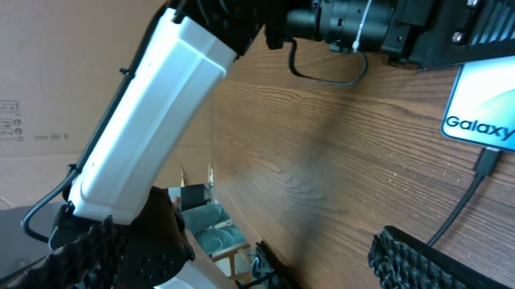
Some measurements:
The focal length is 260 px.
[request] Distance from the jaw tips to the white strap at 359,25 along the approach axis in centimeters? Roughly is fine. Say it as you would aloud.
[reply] fifteen centimetres
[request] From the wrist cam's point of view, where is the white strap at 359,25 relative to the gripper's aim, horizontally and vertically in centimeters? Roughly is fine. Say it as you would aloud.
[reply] right: eight centimetres / up: seven centimetres
